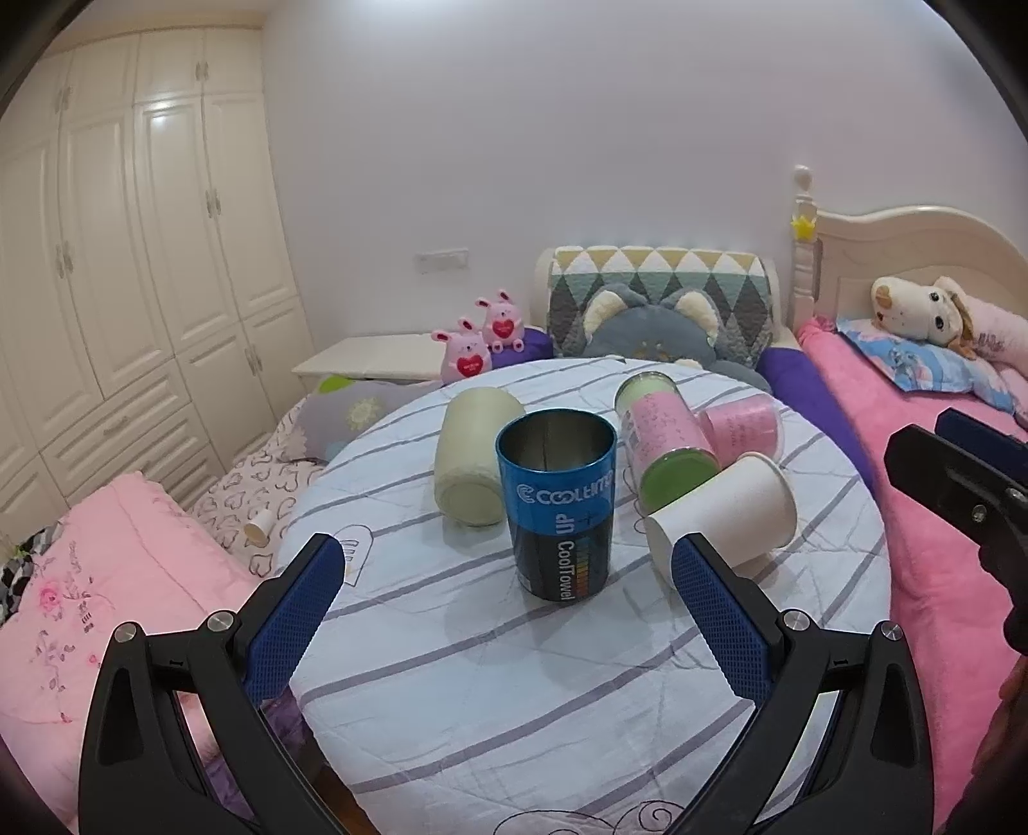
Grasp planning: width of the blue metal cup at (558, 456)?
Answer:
That'd be about 5.9 cm.
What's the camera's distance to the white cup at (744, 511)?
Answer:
The white cup at (744, 511) sits about 20.4 cm away.
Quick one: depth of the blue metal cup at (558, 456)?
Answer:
Maybe 25.7 cm.
